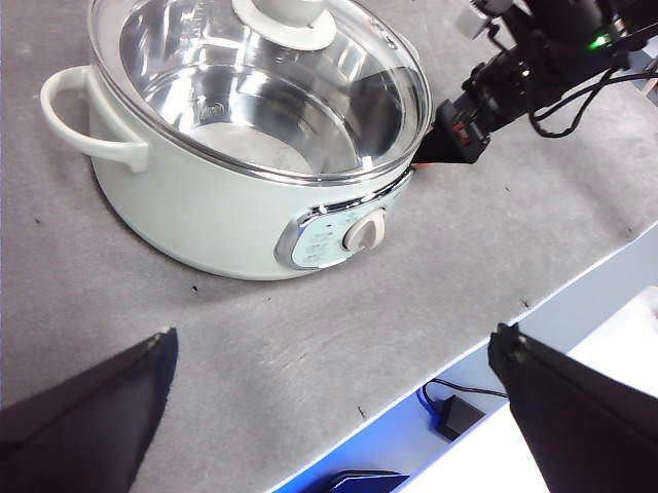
* **physical length of the knob @ 366,231:** 1.4 inches.
* **the lid z-depth:** 17.2 inches.
